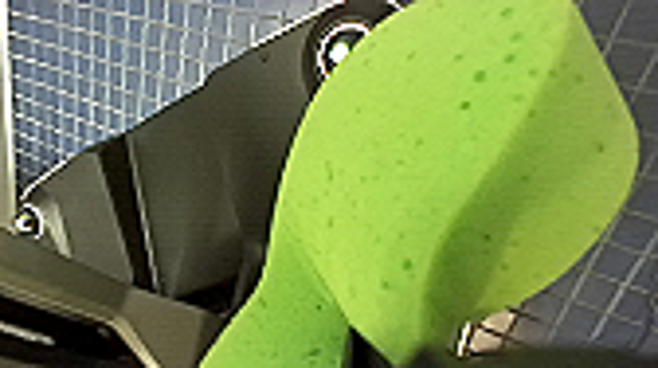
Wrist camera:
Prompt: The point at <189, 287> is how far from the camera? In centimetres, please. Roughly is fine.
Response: roughly 45 cm

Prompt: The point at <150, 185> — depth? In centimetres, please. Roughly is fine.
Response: roughly 47 cm

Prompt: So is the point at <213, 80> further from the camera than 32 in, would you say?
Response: no

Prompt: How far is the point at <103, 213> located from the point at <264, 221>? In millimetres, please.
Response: roughly 256 mm

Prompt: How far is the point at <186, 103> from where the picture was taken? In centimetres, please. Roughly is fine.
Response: roughly 44 cm

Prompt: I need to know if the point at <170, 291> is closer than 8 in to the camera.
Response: no

